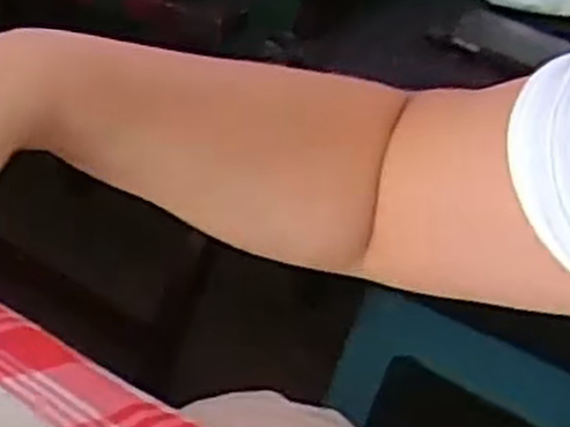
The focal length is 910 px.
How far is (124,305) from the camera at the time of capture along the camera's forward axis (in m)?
1.145

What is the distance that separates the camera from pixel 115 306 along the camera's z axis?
3.702ft

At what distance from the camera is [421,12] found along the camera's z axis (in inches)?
36.14

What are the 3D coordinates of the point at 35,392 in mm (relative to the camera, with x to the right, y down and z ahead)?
(-150, 109, 543)

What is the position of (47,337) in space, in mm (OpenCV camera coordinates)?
(-165, 88, 627)

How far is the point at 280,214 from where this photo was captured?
42.7 centimetres

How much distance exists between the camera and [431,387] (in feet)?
3.347

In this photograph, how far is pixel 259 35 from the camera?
85.1 cm

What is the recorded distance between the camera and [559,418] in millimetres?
875

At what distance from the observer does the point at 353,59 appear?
32.13 inches

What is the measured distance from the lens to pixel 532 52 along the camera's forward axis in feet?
2.815
